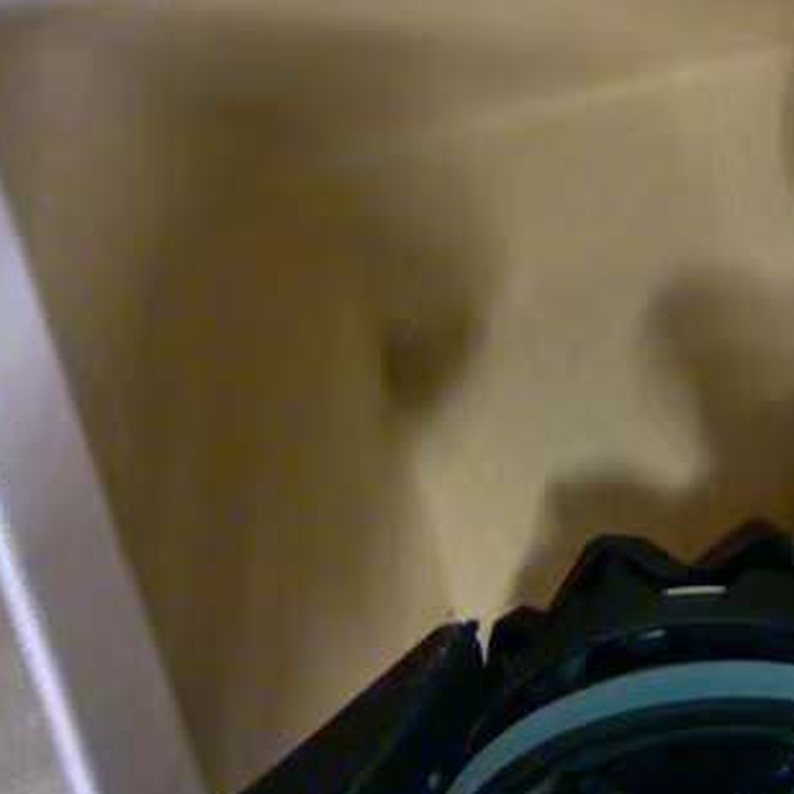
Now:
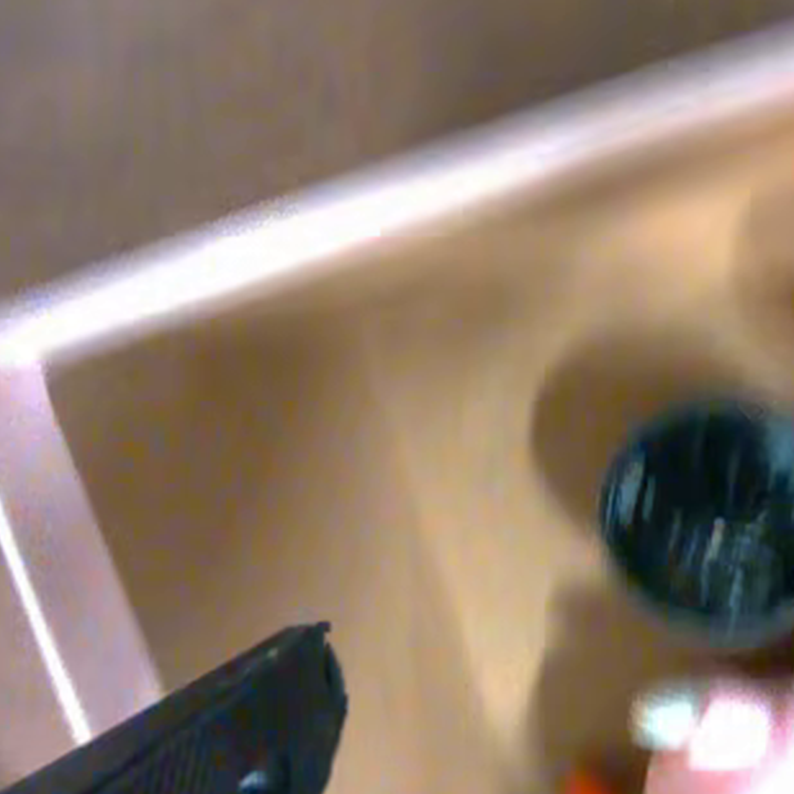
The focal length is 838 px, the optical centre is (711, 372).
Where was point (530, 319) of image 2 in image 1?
[543, 155]
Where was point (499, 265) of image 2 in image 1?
[510, 87]
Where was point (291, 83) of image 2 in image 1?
out of view
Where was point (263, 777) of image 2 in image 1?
on the gripper
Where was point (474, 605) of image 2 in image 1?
[448, 491]
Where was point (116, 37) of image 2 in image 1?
out of view
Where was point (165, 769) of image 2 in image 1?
on the gripper
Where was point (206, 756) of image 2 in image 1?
on the gripper
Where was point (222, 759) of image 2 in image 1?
on the gripper
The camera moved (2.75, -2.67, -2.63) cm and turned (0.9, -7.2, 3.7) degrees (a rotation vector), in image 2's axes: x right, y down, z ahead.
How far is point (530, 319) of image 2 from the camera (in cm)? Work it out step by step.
In image 1: (543, 155)
Lens distortion: small
With the camera's turn undone = (543, 155) rotated by (-0.9, 7.2, -3.7) degrees = (638, 180)
Parallax in y = 180 - 319 = -139 px
Pixels from centre = 180 - 372 = -192 px
Depth = (focal length * move down - pixels from centre * move ahead) / parallax = (838 * (-2.67) - (-192) * (-2.63)) / (-139) = (-2237.46 - 504.96) / (-139) = -2742.42 / (-139) = 19.7 cm
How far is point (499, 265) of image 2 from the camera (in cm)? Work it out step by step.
In image 1: (510, 87)
Lens distortion: small
With the camera's turn undone = (510, 87) rotated by (-0.9, 7.2, -3.7) degrees = (602, 118)
Parallax in y = 118 - 265 = -147 px
Pixels from centre = 118 - 372 = -254 px
Depth = (focal length * move down - pixels from centre * move ahead) / parallax = (838 * (-2.67) - (-254) * (-2.63)) / (-147) = (-2237.46 - 668.02) / (-147) = -2905.48 / (-147) = 19.8 cm
